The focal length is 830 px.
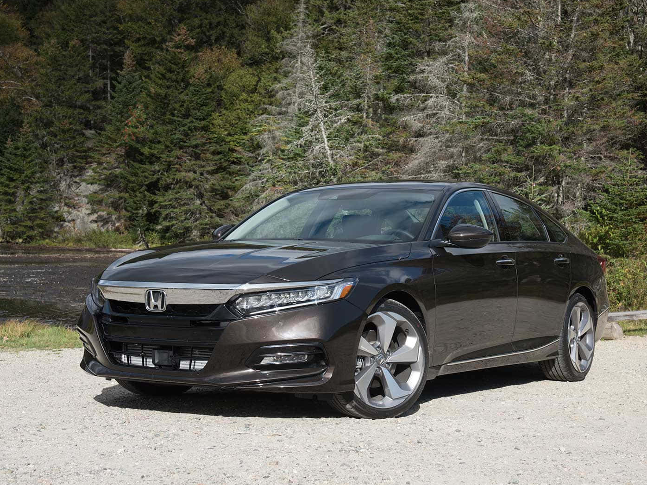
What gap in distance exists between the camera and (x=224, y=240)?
6882 mm

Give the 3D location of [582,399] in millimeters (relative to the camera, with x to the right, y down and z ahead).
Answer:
(2121, 1288, 6806)

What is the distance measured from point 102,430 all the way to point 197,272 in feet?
3.72

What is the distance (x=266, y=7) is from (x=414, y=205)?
75605 millimetres

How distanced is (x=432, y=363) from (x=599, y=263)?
327 centimetres

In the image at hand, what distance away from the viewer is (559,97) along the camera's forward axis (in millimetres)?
32665

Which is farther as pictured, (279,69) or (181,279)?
(279,69)

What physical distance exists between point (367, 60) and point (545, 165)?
62.6ft

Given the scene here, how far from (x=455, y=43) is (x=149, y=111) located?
99.9 feet

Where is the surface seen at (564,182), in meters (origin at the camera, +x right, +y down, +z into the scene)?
(9.49, -2.36, 32.67)

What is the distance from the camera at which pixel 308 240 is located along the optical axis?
630 cm

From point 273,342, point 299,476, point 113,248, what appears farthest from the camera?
point 113,248

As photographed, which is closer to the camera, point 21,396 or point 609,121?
point 21,396

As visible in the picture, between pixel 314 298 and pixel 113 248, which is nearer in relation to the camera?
pixel 314 298

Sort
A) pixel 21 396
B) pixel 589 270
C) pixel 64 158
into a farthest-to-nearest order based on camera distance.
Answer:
pixel 64 158
pixel 589 270
pixel 21 396

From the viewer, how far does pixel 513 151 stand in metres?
34.3

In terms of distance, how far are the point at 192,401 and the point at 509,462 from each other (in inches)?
103

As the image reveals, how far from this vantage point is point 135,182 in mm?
64415

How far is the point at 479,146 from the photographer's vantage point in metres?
36.4

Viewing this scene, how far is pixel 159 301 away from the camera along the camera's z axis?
527 centimetres

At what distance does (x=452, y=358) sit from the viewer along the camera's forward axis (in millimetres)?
6179

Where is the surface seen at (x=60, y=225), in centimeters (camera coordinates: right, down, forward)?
(-2120, -136, 6682)

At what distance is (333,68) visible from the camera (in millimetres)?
48987
